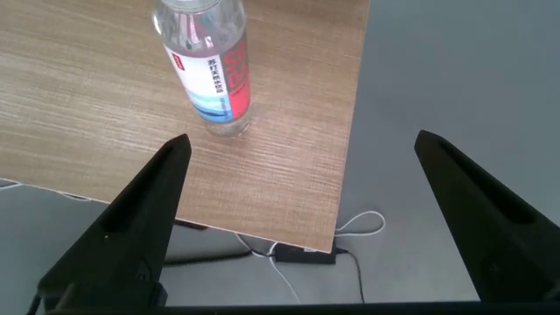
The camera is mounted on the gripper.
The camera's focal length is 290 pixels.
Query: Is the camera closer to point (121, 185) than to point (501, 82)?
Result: yes
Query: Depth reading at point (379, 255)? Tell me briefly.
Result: In camera coordinates, point (379, 255) has a depth of 1032 millimetres.
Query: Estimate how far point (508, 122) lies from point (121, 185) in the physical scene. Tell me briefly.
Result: The distance separating point (121, 185) and point (508, 122) is roughly 1472 millimetres.
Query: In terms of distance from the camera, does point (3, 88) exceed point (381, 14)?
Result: no
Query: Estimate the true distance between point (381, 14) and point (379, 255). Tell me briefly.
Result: The distance separating point (381, 14) and point (379, 255) is roughly 1069 millimetres.
